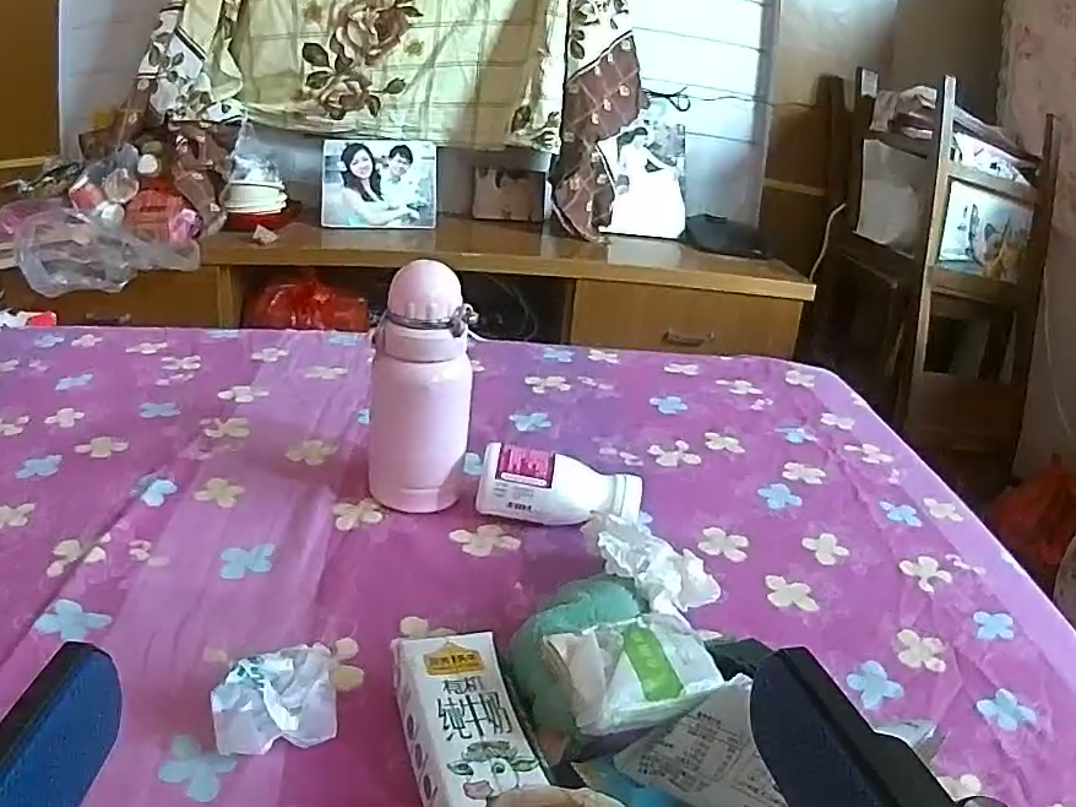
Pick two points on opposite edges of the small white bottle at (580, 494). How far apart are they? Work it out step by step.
Physical span ~ 10.8 cm
Edges: (482, 476), (640, 505)
Apparent span = sqrt((640 - 482)**2 + (505 - 476)**2) = 161 px
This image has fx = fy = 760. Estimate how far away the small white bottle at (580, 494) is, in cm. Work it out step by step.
Depth = focal length * physical span / apparent span = 760 * 10.8 / 161 = 51.0 cm
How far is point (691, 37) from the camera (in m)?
1.531
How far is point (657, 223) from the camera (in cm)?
167.8
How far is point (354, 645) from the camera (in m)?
0.398
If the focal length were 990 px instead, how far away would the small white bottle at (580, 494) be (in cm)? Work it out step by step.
Depth = focal length * physical span / apparent span = 990 * 10.8 / 161 = 66.4 cm
